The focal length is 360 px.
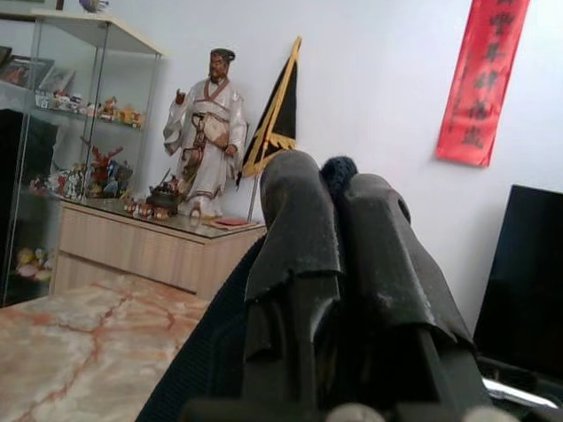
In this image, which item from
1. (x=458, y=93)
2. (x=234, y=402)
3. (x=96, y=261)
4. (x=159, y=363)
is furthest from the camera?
(x=458, y=93)

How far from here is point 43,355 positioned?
23.36 inches

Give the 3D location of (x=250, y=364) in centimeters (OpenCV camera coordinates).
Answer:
(-0.6, 3.0, 7.0)

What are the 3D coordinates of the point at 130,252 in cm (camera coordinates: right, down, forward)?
(-43.9, 12.0, 104.5)

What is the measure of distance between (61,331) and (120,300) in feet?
0.707

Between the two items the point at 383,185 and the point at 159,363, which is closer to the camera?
the point at 383,185

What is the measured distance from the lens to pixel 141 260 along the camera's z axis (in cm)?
103.6

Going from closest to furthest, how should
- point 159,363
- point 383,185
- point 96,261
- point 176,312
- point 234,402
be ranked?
point 234,402, point 383,185, point 159,363, point 176,312, point 96,261

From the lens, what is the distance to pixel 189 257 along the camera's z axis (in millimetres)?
995

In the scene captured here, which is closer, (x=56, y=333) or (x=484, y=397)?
(x=484, y=397)

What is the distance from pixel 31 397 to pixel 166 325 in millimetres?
318

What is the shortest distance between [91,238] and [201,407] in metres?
1.173

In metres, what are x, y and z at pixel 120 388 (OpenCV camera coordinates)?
(-0.245, 0.270, 0.545)

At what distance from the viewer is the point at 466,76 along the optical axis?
150.3cm

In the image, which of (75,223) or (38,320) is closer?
(38,320)

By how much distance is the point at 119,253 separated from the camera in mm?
1056

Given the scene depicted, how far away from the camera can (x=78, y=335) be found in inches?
26.65

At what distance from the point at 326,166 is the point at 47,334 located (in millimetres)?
756

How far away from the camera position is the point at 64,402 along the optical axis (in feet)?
1.614

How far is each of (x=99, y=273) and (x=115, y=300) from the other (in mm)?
228

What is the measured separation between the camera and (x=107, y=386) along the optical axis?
21.53 inches

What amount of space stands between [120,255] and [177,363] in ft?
3.471

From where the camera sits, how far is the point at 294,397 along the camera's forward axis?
0.062 meters
